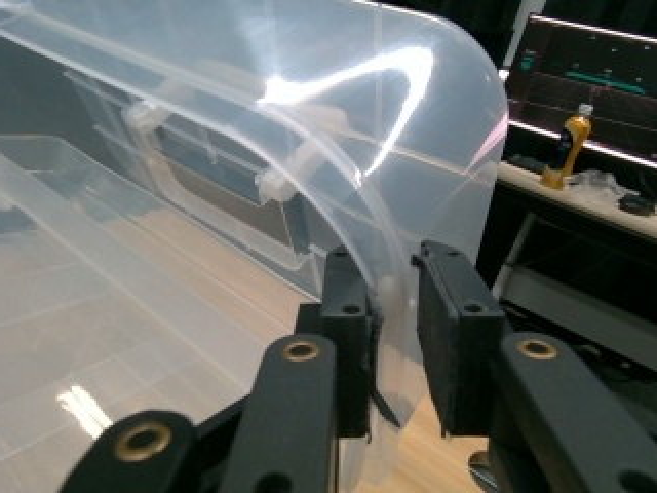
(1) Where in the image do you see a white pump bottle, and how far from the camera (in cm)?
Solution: This image doesn't seem to have a white pump bottle in it.
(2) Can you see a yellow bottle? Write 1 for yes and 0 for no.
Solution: 1
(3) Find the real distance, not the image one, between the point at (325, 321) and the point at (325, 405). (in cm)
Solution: 2.2 cm
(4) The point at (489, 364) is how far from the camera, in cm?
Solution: 7.6 cm
